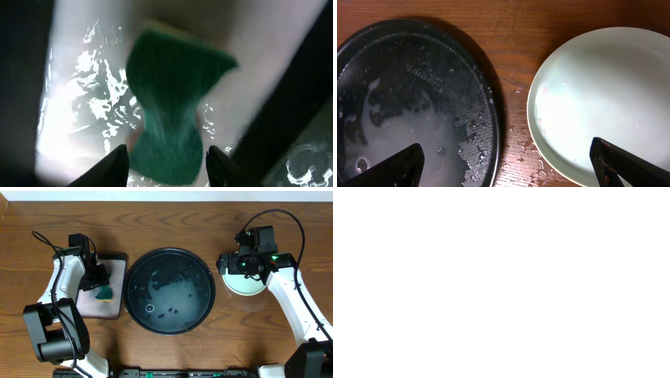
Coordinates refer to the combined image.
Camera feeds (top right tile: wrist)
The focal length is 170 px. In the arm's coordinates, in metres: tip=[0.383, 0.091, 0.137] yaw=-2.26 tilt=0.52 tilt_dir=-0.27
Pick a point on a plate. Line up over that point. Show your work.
Plate: pixel (576, 109)
Going straight down, the gripper lands at: (526, 122)
Gap right in the picture ≈ 0.064 m
Gap up in the picture ≈ 0.019 m
Picture right, in the arm's axes = (cos(yaw), sin(yaw)) = (cos(-2.26), sin(-2.26)) = (-0.636, -0.772)
Picture up, in the arm's axes = (-sin(yaw), cos(yaw)) = (0.772, -0.636)
Move = gap right × picture right + gap up × picture up = 0.064 × (-0.636, -0.772) + 0.019 × (0.772, -0.636) = (-0.026, -0.061) m
Target = tip + move = (0.383, 0.091) + (-0.026, -0.061) = (0.357, 0.030) m
Distance to move = √((-0.026)² + (-0.061)²) = 0.066 m
Already lined up (within 0.02 m)? 0.066 ≥ 0.02, so no
